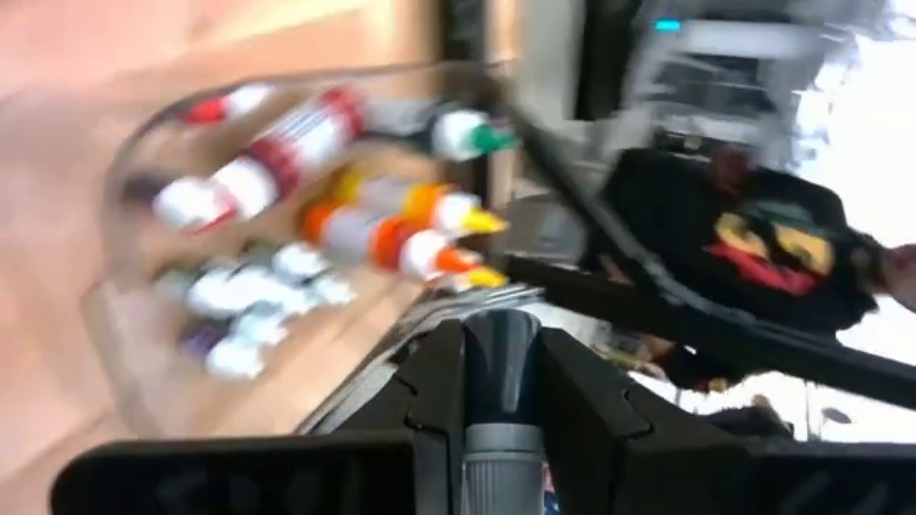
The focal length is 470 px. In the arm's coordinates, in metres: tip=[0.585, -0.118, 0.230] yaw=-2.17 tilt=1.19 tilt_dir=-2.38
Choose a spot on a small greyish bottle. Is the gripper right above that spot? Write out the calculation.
Small greyish bottle: pixel (503, 429)
Where the gripper would land: (8, 213)
Offset right in the picture ≈ -0.029 m (as if seen from straight overhead; perspective puts the point's pixel right of the landing spot)
Offset up in the picture ≈ 0.005 m (as if seen from straight overhead; perspective puts the point's pixel below the landing spot)
Picture right, in the arm's axes = (cos(yaw), sin(yaw)) = (cos(-2.17), sin(-2.17)) = (-0.564, -0.826)
Picture up, in the arm's axes = (-sin(yaw), cos(yaw)) = (0.826, -0.564)
Move = offset right * picture right + offset up * picture up = -0.029 * (-0.564, -0.826) + 0.005 * (0.826, -0.564) = (0.020, 0.021) m
Target = tip + move = (0.585, -0.118) + (0.020, 0.021) = (0.605, -0.097) m
Length of the move = sqrt(0.020^2 + 0.021^2) = 0.029 m
Lined up (within 0.02 m)? 0.029 >= 0.02, so no
